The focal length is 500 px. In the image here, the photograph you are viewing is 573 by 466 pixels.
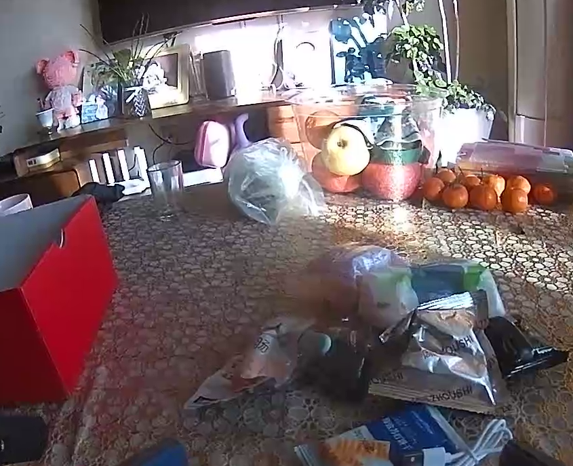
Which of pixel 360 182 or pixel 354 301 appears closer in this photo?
pixel 354 301

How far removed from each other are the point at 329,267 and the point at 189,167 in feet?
5.593

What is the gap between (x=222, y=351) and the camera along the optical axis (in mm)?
412

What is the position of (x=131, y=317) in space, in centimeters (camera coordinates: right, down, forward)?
(-15.6, 8.0, 48.6)

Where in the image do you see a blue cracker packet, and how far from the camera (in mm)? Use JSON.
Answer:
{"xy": [377, 459], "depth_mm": 263}

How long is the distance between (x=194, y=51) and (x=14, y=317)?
6.366 ft

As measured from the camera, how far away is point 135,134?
211.7 cm

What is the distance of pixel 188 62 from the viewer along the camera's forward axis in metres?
2.086

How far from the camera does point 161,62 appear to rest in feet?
6.852

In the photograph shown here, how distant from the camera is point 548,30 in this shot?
1.467 meters

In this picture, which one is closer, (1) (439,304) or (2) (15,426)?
(2) (15,426)

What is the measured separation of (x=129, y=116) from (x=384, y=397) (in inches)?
74.63

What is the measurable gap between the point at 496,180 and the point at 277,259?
0.332 meters

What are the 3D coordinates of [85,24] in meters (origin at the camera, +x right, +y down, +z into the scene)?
(-0.925, -0.980, 2.060)

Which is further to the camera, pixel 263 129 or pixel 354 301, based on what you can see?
pixel 263 129

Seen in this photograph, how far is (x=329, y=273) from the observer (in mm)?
437

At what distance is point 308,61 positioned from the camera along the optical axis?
6.708ft

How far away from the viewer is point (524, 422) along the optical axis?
285 mm

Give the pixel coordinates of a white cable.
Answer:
(465, 459)
